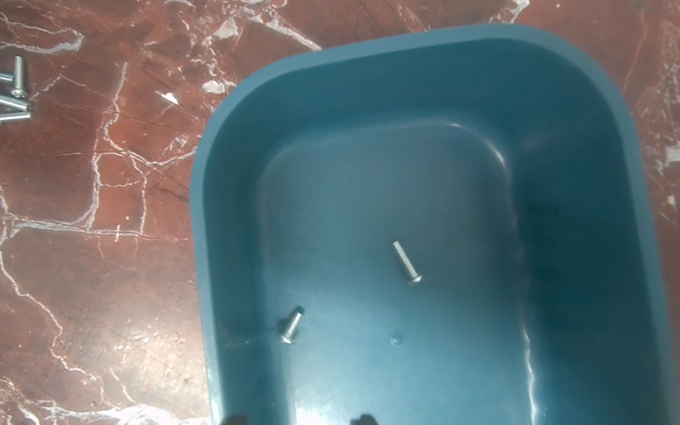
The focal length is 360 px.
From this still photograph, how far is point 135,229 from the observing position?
0.653 feet

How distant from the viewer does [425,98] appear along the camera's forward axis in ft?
0.619

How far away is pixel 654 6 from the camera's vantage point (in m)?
0.220

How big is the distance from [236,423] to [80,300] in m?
0.167

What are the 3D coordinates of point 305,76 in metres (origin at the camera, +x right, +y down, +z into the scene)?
(-0.015, -0.051, 0.149)

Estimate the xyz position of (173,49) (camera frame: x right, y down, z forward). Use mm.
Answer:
(-98, -88, 206)

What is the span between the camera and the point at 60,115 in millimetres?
200

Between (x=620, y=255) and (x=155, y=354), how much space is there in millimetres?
220

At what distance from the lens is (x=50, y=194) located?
19.8 centimetres

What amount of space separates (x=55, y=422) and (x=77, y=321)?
5.7cm

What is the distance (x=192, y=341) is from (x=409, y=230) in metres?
0.134

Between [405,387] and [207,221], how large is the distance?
13.5 centimetres

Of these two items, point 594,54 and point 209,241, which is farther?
point 594,54

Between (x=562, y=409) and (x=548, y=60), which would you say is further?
(x=562, y=409)

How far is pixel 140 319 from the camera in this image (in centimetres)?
19.6

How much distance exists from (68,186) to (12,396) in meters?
0.120

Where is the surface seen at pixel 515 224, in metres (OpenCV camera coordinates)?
(0.087, 0.006, 0.197)

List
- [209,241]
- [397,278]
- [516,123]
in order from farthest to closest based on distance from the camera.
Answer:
1. [397,278]
2. [516,123]
3. [209,241]

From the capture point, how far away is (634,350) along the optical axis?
14.1 centimetres

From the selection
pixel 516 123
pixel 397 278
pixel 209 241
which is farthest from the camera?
pixel 397 278

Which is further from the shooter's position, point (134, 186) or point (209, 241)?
point (134, 186)

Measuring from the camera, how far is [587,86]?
0.143 meters

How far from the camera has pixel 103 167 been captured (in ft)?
0.656
